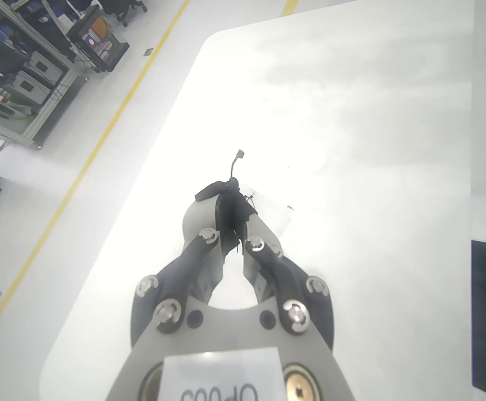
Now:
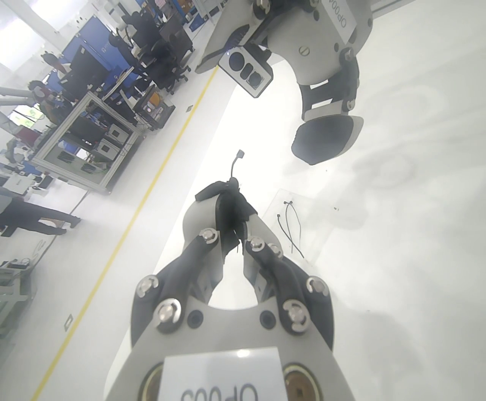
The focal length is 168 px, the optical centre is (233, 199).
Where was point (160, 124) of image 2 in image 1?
[108, 66]
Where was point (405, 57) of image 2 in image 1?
[378, 54]
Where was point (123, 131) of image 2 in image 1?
[54, 66]
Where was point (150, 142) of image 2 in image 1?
[95, 87]
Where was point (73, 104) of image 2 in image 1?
out of view
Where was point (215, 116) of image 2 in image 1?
[180, 70]
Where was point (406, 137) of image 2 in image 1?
[361, 142]
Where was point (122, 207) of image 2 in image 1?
[59, 168]
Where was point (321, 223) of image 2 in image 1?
[274, 219]
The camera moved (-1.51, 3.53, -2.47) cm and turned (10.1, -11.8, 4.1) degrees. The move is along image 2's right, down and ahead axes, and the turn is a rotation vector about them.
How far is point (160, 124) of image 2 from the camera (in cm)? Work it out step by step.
Match in image 1: (108, 66)
Lens distortion: small
With the camera's turn undone = (108, 66) rotated by (-10.1, 11.8, -4.1) degrees = (158, 126)
Parallax in x = 158 - 160 = -2 px, too small to triangulate
Estimated depth ≈ 278.3 cm
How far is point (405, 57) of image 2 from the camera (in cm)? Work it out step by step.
Match in image 1: (378, 54)
Lens distortion: small
With the camera's turn undone = (378, 54) rotated by (-10.1, 11.8, -4.1) degrees = (411, 65)
Parallax in y = 65 - 57 = 8 px, too small to triangulate
Estimated depth ≈ 33.2 cm
